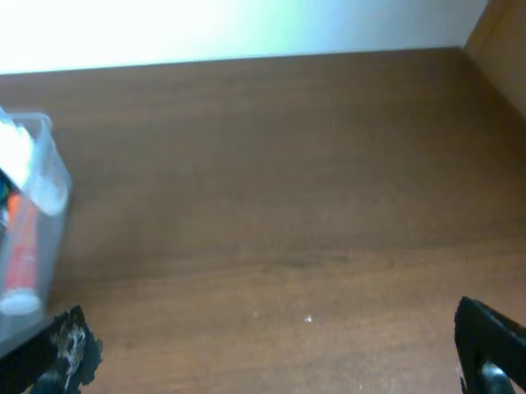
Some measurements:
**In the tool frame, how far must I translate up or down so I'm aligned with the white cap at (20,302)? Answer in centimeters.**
You'd move 15.8 cm down.

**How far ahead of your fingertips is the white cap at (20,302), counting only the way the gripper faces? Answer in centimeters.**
Roughly 18.6 cm.

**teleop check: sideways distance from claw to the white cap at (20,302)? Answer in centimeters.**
Around 22.4 cm to the left.

